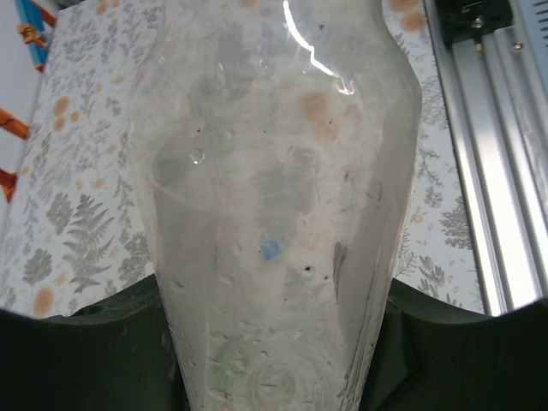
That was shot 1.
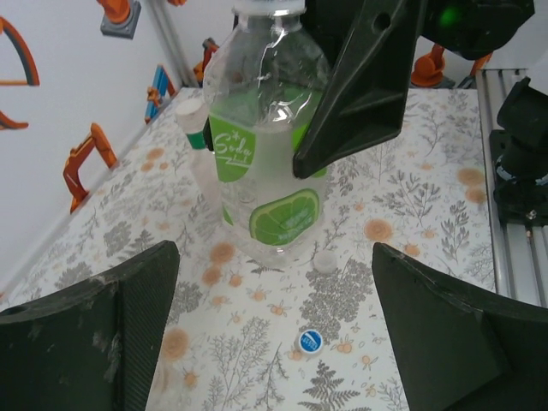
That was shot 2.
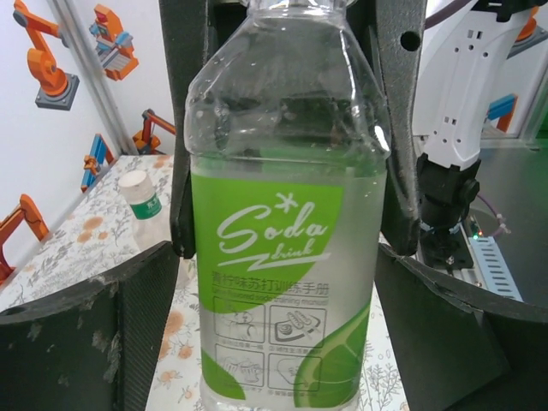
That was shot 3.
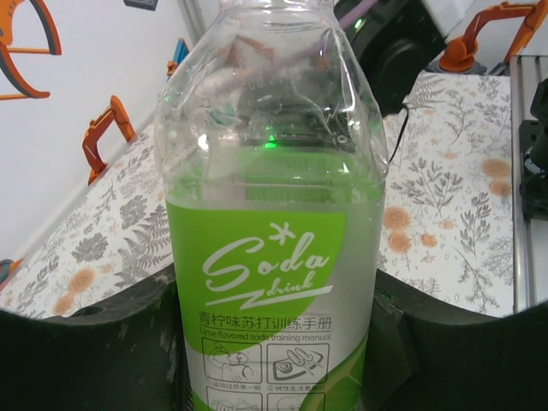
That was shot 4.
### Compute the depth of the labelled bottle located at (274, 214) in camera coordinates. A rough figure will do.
7 centimeters.

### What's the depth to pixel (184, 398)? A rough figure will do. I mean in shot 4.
10 centimeters.

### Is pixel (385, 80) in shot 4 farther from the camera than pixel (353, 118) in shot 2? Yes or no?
Yes.

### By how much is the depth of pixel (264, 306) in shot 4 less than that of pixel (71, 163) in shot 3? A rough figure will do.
72 centimeters.

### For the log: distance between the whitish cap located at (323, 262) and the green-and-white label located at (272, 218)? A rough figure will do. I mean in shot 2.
30 centimeters.

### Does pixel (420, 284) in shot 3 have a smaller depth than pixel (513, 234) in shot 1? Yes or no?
Yes.

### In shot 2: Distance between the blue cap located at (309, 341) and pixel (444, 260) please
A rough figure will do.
21 centimeters.

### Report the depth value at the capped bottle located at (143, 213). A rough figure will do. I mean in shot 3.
45 centimeters.

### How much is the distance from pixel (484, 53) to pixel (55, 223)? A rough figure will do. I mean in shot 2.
73 centimeters.

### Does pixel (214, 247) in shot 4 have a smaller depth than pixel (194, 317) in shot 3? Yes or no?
Yes.

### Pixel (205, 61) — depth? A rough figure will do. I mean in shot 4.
8 centimeters.

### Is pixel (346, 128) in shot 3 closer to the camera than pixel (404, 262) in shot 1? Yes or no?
Yes.

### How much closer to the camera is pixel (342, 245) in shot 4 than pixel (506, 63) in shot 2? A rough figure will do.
61 centimeters.

